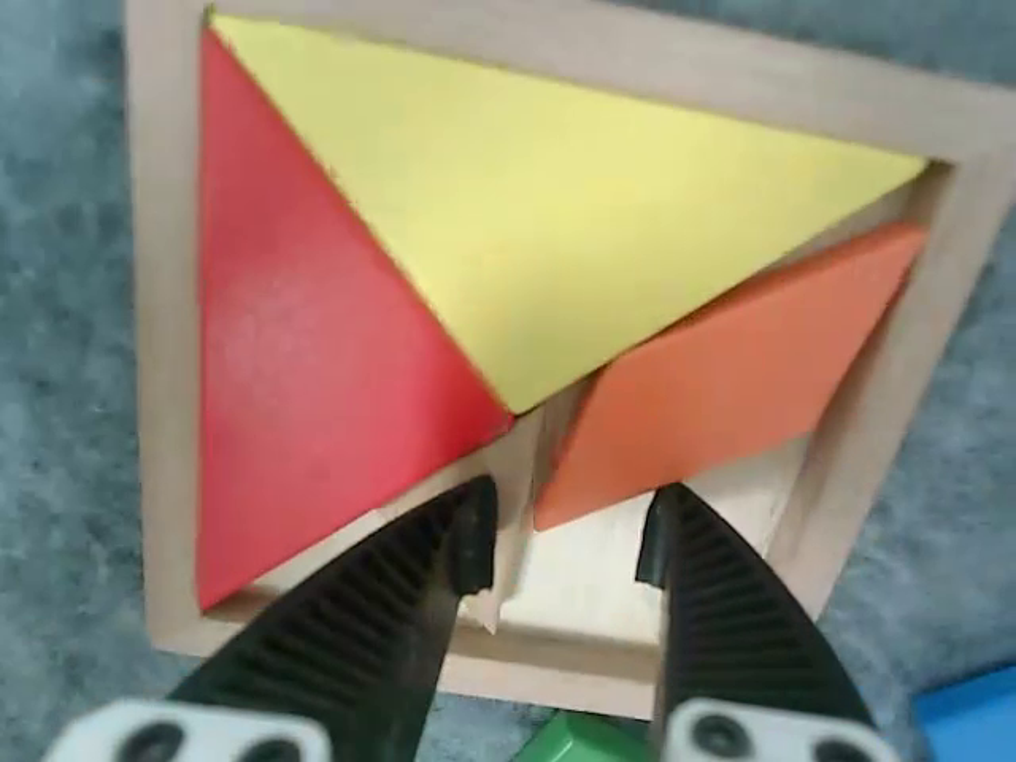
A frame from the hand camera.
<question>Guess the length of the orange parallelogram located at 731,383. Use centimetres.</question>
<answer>7.7 centimetres</answer>
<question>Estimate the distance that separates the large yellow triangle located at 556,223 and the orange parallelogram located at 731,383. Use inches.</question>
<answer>1.7 inches</answer>
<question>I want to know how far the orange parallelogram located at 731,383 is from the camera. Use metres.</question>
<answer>0.132 metres</answer>
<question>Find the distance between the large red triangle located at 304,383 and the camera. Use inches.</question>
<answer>5.6 inches</answer>
